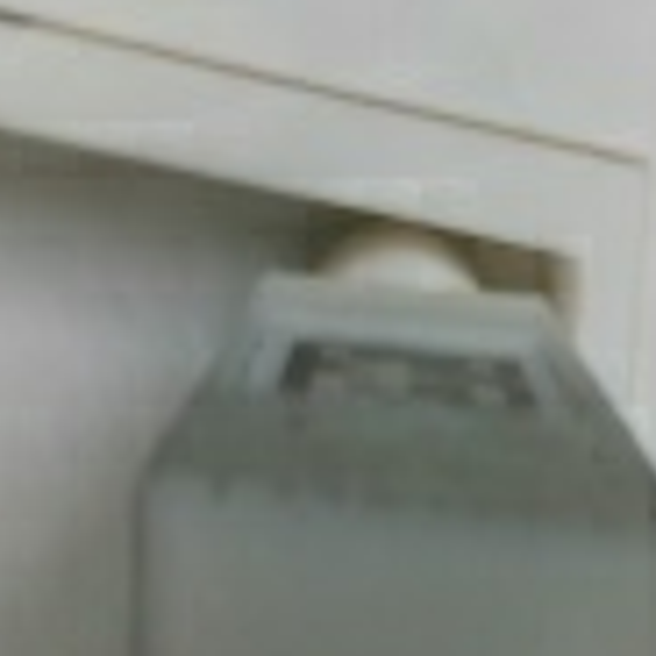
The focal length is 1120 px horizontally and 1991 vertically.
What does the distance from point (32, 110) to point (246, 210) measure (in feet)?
0.11

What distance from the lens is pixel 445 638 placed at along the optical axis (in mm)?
61

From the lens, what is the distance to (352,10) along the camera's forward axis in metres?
0.12

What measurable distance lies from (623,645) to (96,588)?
0.10 meters

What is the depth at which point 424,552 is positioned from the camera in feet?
0.20

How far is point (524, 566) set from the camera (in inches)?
2.37

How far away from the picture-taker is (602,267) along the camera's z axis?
12.4cm

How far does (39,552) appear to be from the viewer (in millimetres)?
153

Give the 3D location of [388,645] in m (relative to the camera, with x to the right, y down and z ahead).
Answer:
(0.003, 0.010, 0.061)

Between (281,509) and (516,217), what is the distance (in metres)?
0.07

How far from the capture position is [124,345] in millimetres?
151

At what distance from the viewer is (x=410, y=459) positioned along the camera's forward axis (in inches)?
2.40

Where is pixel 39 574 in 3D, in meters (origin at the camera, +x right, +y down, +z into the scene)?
(-0.038, 0.018, 0.154)

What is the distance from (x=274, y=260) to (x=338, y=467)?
9.0 cm

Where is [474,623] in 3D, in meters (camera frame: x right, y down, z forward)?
(0.008, 0.009, 0.060)

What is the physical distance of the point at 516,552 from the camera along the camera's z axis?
60 millimetres
